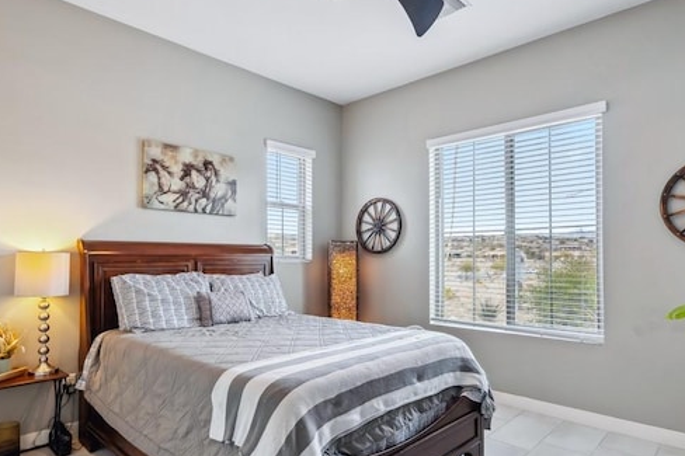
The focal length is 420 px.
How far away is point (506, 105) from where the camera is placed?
151 inches

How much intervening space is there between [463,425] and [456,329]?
168 centimetres

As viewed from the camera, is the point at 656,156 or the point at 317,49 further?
the point at 317,49

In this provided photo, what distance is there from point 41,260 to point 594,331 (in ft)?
12.9

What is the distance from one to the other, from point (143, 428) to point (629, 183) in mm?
3588

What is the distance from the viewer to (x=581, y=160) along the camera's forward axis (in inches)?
133

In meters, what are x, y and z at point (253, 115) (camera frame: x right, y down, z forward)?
(-0.90, -1.12, 4.37)

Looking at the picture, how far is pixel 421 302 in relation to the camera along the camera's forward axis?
4.32 metres

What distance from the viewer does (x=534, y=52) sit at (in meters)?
3.71

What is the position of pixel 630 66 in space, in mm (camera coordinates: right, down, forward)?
(2128, -1181, 3177)

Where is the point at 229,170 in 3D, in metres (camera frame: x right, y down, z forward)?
(-1.07, -0.54, 4.10)

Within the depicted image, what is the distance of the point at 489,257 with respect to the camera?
153 inches

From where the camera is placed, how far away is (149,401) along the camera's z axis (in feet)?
7.30

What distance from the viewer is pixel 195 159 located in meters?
3.86

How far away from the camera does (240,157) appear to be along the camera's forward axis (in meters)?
4.22

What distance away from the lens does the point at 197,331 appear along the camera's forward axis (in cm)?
286

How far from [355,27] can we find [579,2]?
1.64 metres

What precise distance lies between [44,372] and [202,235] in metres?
1.60

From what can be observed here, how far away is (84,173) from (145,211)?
51cm

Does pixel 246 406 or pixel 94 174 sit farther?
pixel 94 174

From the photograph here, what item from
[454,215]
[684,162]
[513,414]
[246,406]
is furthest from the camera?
[454,215]

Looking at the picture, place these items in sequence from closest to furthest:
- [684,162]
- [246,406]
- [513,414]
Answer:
[246,406]
[684,162]
[513,414]
